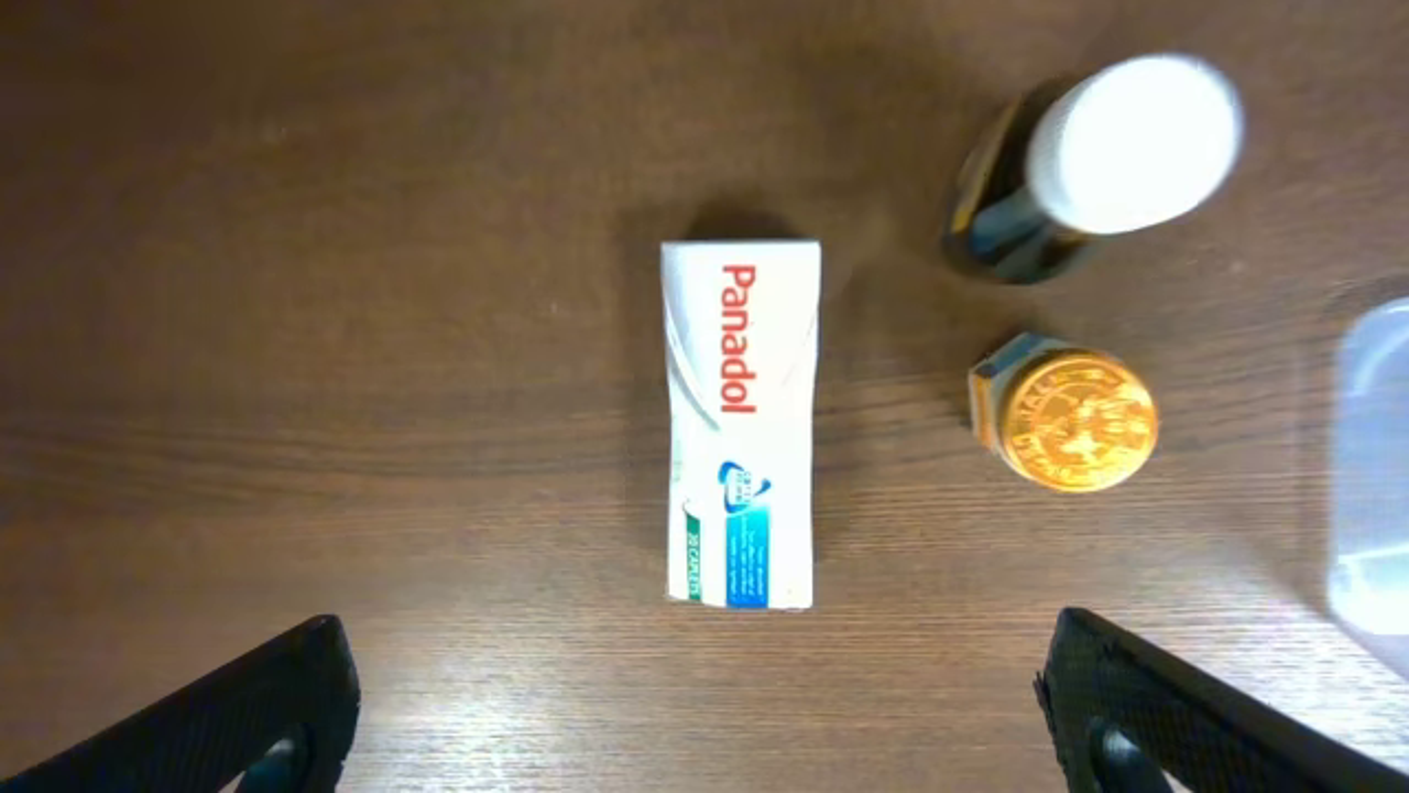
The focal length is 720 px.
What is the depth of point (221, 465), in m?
0.304
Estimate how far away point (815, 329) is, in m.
0.227
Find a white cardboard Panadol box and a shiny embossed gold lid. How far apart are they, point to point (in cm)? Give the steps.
White cardboard Panadol box: pixel (740, 287), depth ~ 22.8 cm
Shiny embossed gold lid: pixel (1079, 417), depth ~ 19.1 cm
Gap across the image ~ 9.8 cm
Depth gap = 22.8 - 19.1 = 3.7 cm
Straight-line distance = sqrt(gap across the image**2 + depth gap**2) = sqrt(9.8**2 + 3.7**2) = 10.5 cm
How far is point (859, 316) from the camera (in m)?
0.248
